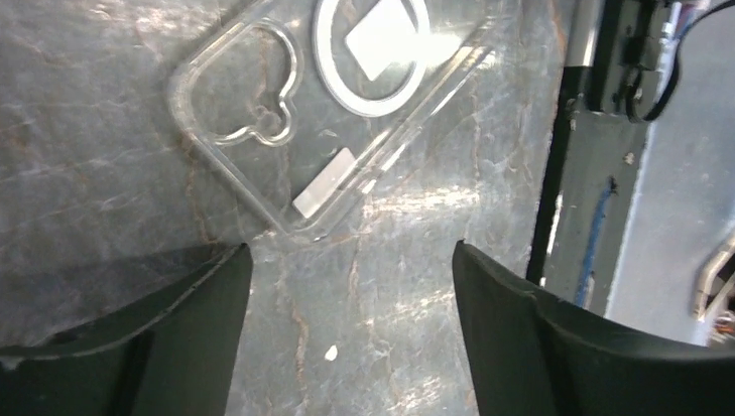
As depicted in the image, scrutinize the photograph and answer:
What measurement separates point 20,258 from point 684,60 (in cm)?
44.3

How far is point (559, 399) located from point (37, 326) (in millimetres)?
131

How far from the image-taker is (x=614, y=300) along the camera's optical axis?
392 mm

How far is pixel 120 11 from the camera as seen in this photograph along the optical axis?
110mm

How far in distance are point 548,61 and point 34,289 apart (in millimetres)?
248

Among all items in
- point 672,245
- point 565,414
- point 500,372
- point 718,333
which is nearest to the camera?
point 565,414

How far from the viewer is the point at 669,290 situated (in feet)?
1.63

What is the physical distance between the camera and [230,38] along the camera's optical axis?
0.423ft

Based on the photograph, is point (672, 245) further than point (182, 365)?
Yes

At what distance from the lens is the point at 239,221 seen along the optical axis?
0.15 m

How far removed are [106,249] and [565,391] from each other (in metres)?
0.12

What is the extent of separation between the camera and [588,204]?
31.0 cm

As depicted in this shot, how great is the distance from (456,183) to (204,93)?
0.13m

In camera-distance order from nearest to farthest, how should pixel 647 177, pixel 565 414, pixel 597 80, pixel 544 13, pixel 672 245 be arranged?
pixel 565 414, pixel 544 13, pixel 597 80, pixel 647 177, pixel 672 245

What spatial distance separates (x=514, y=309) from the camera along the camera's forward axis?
93 millimetres

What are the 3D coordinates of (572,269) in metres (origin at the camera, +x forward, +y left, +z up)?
(0.323, -0.150, -0.045)

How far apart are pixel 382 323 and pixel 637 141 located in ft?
0.84

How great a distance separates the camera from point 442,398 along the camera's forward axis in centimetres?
25.9

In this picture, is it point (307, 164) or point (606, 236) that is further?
point (606, 236)

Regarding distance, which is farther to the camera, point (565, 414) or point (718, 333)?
point (718, 333)

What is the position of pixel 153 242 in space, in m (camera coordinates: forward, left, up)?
(0.131, 0.065, -0.010)

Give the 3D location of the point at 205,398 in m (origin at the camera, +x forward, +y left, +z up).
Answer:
(0.102, 0.038, -0.045)

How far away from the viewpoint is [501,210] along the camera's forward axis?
0.25m
